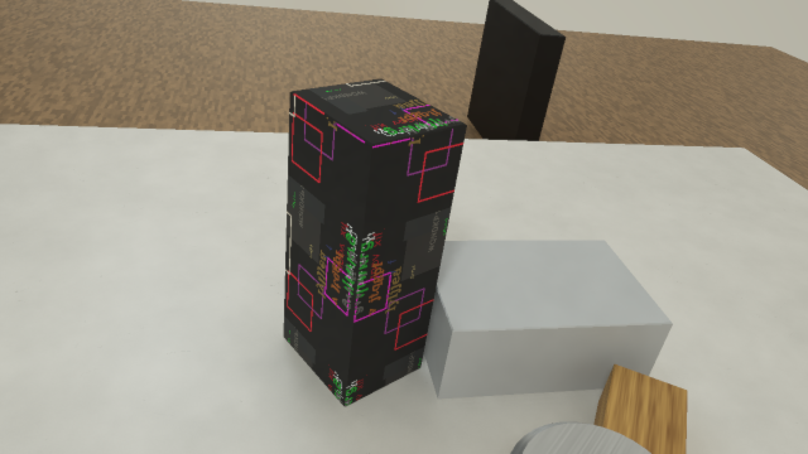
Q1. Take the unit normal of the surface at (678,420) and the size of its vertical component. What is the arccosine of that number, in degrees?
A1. 1

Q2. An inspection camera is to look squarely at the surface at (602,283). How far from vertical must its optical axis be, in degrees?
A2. 0

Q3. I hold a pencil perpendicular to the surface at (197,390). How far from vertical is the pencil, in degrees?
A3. 0

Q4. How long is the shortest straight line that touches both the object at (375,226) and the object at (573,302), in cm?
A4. 0.5

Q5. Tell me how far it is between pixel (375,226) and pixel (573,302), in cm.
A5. 16.2

